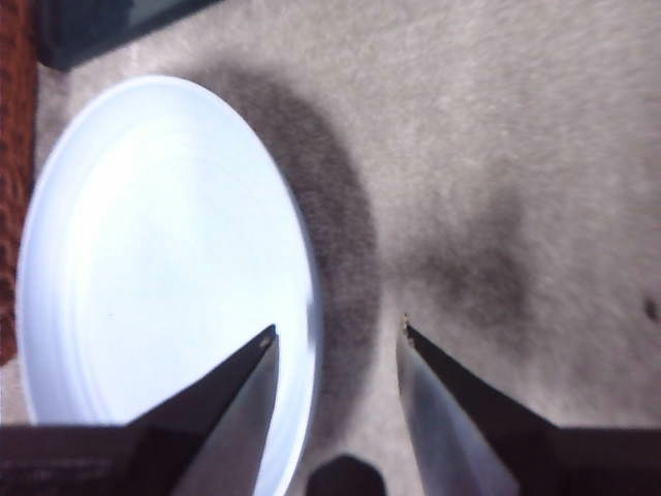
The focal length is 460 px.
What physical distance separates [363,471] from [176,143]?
15.0 centimetres

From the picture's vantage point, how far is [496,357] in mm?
138

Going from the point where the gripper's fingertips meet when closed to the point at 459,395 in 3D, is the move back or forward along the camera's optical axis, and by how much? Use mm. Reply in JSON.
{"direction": "back", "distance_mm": 33}

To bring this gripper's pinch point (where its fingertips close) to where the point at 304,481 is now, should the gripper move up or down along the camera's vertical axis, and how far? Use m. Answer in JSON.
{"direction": "down", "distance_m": 0.060}

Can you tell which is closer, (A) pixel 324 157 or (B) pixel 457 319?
(B) pixel 457 319

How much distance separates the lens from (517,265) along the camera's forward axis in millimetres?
135

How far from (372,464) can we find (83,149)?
0.628 feet

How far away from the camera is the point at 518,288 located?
13.4 cm

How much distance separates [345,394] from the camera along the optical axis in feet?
0.55

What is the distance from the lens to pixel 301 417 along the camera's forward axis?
15.0 cm

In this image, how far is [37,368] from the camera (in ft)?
0.76

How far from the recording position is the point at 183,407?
85mm

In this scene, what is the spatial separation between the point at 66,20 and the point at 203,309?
0.21m

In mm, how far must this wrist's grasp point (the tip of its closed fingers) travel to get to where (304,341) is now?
46

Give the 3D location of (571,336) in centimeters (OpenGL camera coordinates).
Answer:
(6.3, -2.4, -12.6)

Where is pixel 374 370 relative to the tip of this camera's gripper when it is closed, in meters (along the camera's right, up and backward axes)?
(0.011, -0.013, -0.039)

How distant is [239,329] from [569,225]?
12.7 cm

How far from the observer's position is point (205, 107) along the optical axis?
0.18 metres

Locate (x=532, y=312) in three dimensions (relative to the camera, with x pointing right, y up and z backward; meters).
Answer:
(0.055, -0.019, -0.132)

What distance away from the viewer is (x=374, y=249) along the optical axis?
0.532 feet

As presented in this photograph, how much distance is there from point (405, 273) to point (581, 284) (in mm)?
52

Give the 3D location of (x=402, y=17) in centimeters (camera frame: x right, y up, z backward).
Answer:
(2.1, 7.7, -15.6)

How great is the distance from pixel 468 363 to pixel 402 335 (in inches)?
1.21

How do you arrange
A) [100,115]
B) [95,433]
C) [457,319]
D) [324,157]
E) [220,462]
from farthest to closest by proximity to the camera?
[100,115], [324,157], [457,319], [220,462], [95,433]

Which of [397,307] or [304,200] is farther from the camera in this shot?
[304,200]

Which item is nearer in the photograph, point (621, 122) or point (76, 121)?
point (621, 122)

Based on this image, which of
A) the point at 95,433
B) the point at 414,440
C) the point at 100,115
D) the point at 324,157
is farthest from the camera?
the point at 100,115
